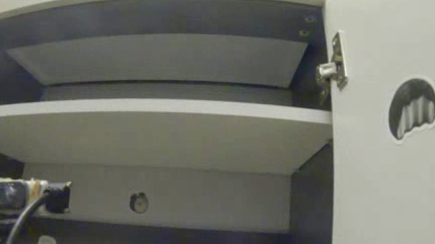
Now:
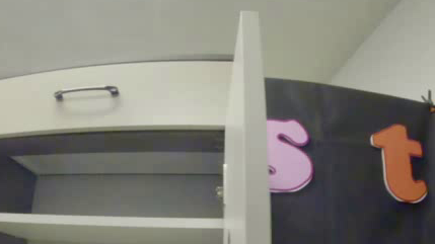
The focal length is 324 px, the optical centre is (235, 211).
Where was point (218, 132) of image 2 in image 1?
[313, 7]
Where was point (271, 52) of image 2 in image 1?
out of view
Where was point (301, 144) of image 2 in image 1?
hidden
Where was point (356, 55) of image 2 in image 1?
hidden
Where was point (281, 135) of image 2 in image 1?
hidden
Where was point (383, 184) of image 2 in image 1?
out of view
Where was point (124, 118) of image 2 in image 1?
out of view
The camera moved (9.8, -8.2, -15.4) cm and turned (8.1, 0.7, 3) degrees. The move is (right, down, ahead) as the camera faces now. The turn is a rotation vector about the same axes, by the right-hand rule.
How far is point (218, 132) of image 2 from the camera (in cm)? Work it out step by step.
Match in image 1: (313, 7)
Lens distortion: too large to triangulate
Depth by eye ≈ 47.9 cm
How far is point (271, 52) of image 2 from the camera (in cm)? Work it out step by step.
Match in image 1: out of view, so can't triangulate
Depth by eye ≈ 184.1 cm
